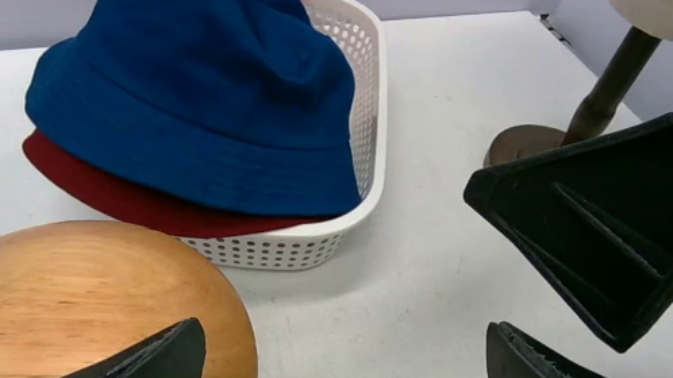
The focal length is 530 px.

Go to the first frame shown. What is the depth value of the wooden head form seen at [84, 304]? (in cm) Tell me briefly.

Roughly 16.2 centimeters.

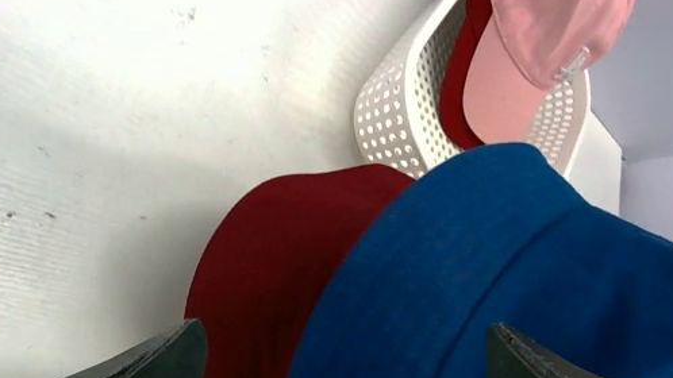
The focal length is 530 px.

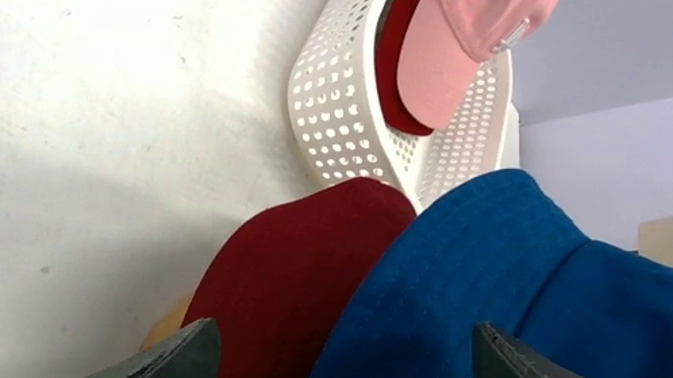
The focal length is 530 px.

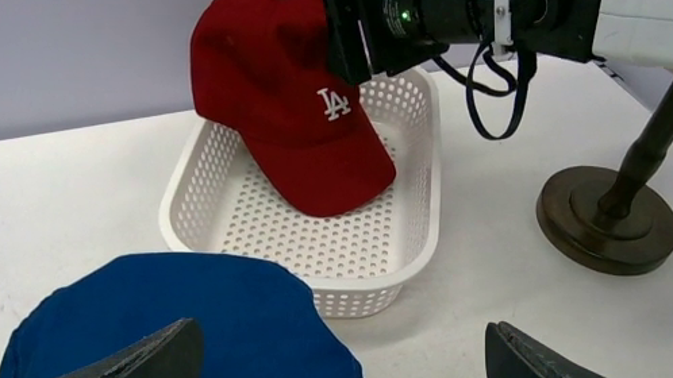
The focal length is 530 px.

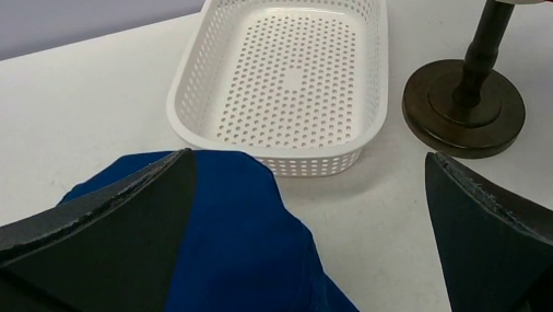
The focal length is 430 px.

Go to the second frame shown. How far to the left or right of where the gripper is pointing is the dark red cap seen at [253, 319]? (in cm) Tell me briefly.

Around 4.6 centimeters to the left.

